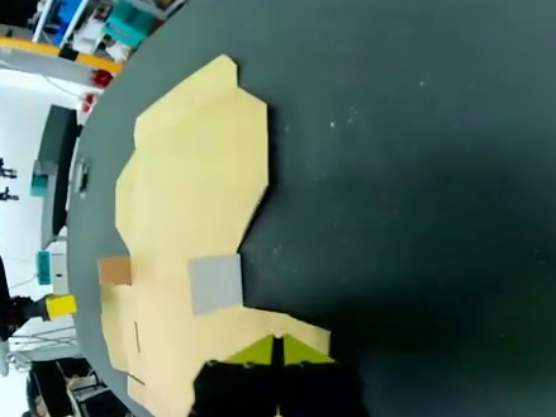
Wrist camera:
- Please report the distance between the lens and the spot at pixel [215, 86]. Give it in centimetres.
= 22.4
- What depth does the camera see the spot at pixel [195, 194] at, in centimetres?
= 22.0
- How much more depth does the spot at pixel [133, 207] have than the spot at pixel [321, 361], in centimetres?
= 21.8
